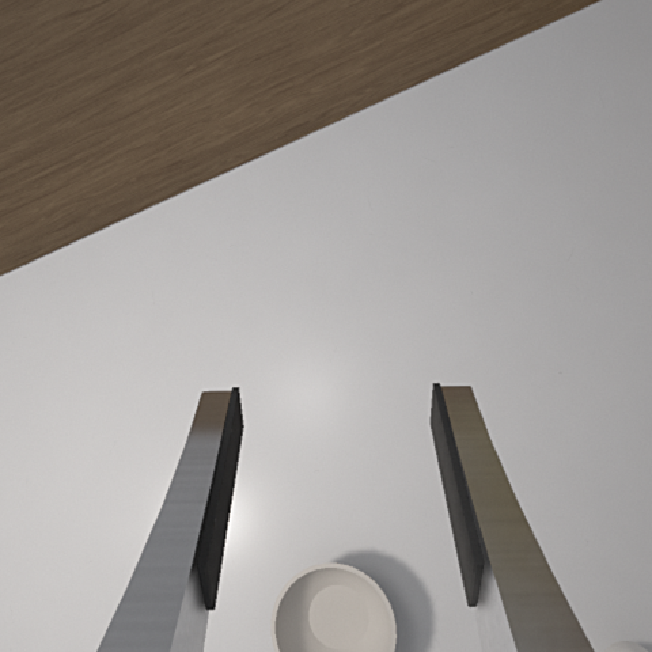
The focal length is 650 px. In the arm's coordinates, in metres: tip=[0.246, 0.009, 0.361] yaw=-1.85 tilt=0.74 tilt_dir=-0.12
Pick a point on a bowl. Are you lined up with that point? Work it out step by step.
Bowl: pixel (332, 613)
Going straight down, the gripper lands at: (409, 425)
Gap right in the image ≈ -0.059 m
Gap up in the image ≈ -0.129 m
Image right, in the arm's axes = (cos(yaw), sin(yaw)) = (cos(-1.85), sin(-1.85)) = (-0.276, -0.961)
Image up, in the arm's axes = (-sin(yaw), cos(yaw)) = (0.961, -0.276)
Move = gap right × image right + gap up × image up = -0.059 × (-0.276, -0.961) + (-0.129) × (0.961, -0.276) = (-0.108, 0.092) m
New position = tip + move = (0.246, 0.009) + (-0.108, 0.092) = (0.138, 0.101) m
Distance to move = √((-0.108)² + 0.092²) = 0.142 m
Lined up (within 0.02 m)? 0.142 ≥ 0.02, so no
